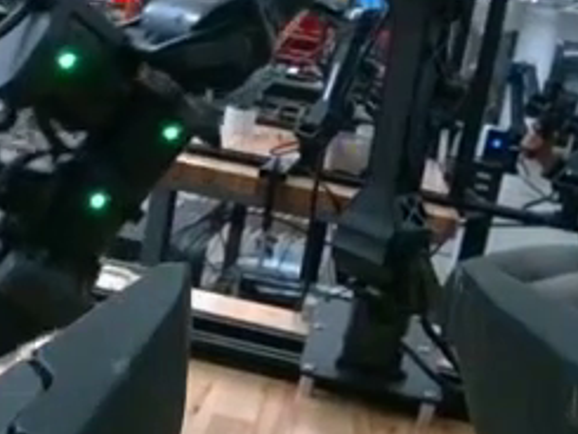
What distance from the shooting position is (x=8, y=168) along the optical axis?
1.441 feet

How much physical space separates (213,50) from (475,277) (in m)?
0.374

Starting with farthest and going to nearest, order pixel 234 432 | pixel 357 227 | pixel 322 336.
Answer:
pixel 322 336, pixel 357 227, pixel 234 432

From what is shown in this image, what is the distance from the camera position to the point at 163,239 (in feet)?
6.139

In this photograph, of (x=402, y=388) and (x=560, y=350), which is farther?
(x=402, y=388)

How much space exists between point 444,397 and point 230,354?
0.653 ft

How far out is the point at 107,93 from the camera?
0.431 meters

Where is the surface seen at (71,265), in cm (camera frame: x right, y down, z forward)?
(-13.1, 2.9, 45.8)

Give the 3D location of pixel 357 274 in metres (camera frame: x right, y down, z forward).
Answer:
(0.061, 0.051, 0.698)

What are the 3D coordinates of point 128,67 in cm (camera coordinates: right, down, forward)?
(-9.3, -8.7, 43.7)

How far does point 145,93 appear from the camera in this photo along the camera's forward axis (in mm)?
440

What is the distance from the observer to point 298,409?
66.9 cm

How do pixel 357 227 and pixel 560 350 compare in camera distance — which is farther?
pixel 357 227

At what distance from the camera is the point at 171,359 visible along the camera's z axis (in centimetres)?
9.1

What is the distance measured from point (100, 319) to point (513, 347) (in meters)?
0.047

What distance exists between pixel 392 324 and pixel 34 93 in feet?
1.339

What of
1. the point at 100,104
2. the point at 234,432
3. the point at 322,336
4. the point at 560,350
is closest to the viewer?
the point at 560,350

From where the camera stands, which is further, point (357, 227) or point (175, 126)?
point (357, 227)

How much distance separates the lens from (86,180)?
1.457 ft

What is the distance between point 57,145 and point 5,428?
39.5cm

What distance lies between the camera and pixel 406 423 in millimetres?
683

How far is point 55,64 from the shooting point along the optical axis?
0.413 m

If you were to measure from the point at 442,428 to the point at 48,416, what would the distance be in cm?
66.3
